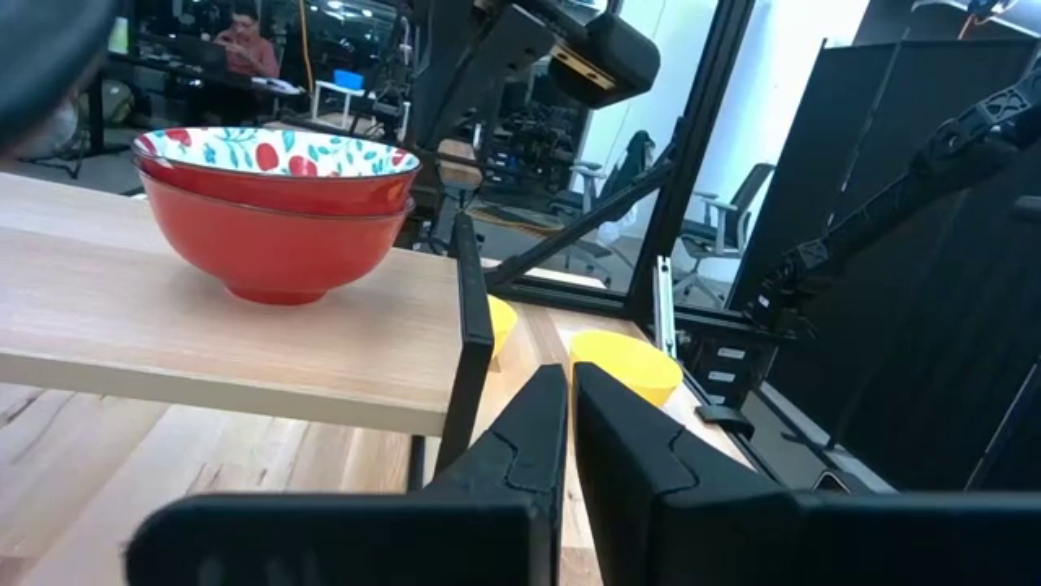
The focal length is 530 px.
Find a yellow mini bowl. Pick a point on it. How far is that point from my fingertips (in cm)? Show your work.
Where the fingertips would meet: pixel (573, 390), depth: about 11.0 cm
Yellow mini bowl: pixel (623, 355), depth: about 58.4 cm
Ahead = object depth - fingertip depth = 58.4 - 11.0 = 47.4 cm
Right of the fingertips: about 10.0 cm
Down from the fingertips: about 4.4 cm
Total distance = sqrt(ahead^2 + right^2 + down^2) = sqrt(47.4^2 + 10.0^2 + 4.4^2) = 48.6 cm
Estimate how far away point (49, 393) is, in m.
0.36
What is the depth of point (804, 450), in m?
2.34
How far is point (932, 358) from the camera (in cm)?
199.6
